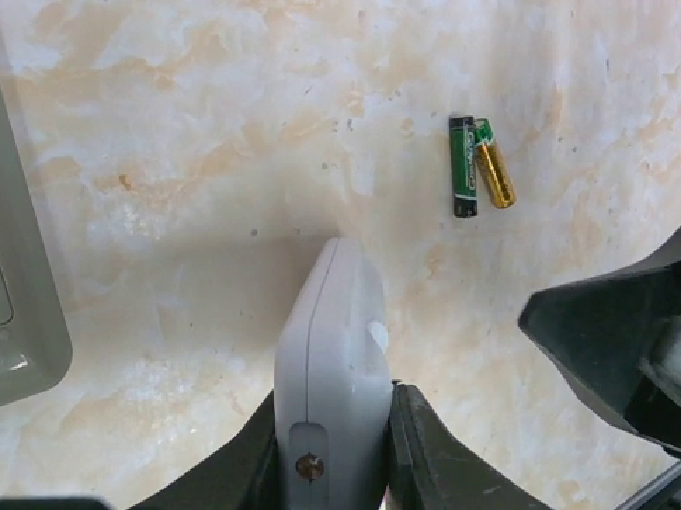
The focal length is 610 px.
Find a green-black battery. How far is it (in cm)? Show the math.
Pixel: (461, 125)
Opposite edges: (462, 117), (464, 217)
Size in pixels = sqrt((464 - 462)^2 + (217 - 117)^2) = 100 px
Physical size ≈ 4.2 cm
Distance = focal length * physical size / size in pixels = 610 * 4.2 / 100 = 25.6 cm
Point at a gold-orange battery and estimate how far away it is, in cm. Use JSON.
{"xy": [490, 163], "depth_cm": 27.2}
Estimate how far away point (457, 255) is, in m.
0.28
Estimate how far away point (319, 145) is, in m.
0.22
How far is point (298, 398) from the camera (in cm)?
10.5
